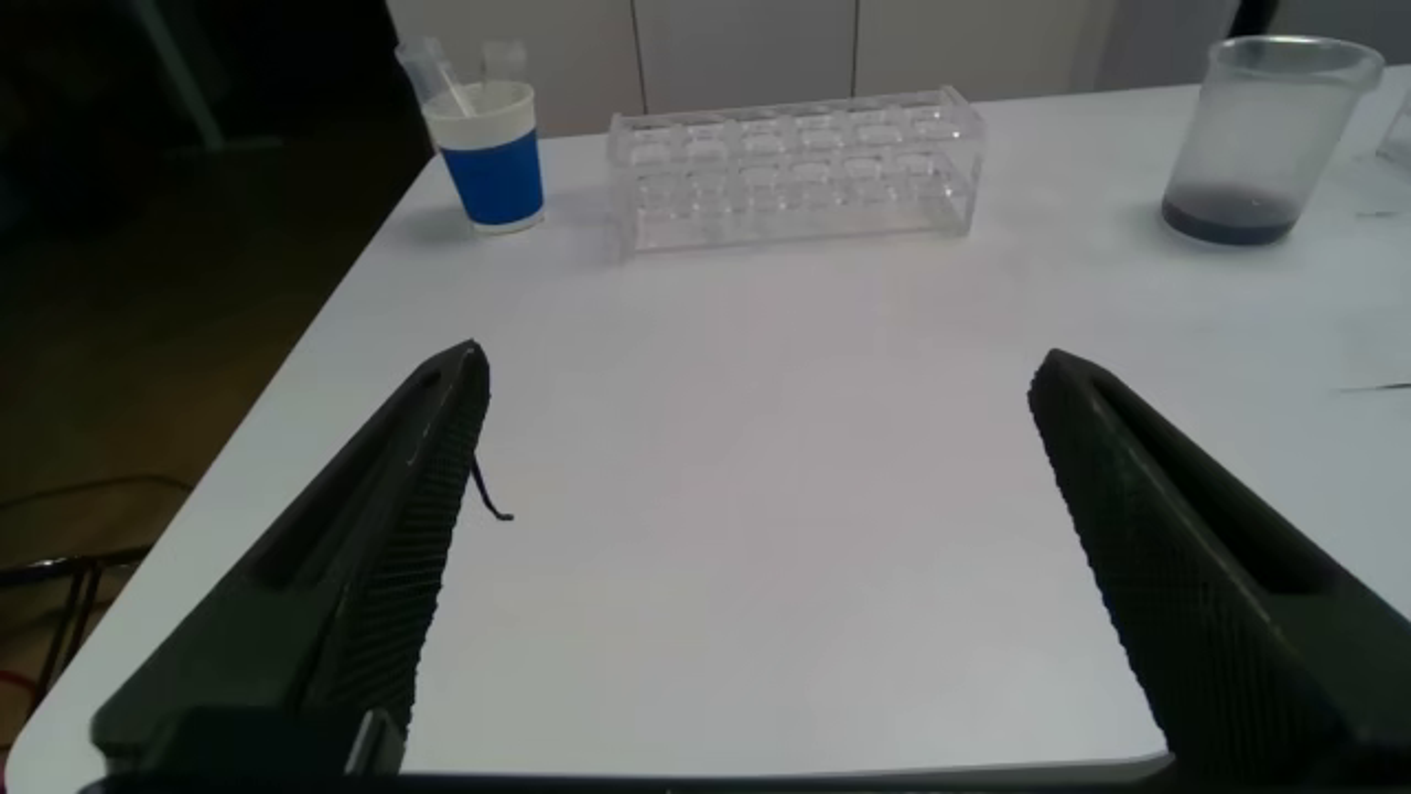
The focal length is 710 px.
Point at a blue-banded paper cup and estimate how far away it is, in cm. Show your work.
Position in the image: (488, 142)
Edge pixels: (481, 114), (506, 230)
Size in the image = sqrt((506 - 481)^2 + (230 - 114)^2) = 119 px
Actual size: about 8.5 cm
Distance = focal length * actual size / size in the image = 710 * 8.5 / 119 = 50.7 cm
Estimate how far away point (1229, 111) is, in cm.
40.3
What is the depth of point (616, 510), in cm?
32.4
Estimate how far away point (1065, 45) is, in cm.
106.4
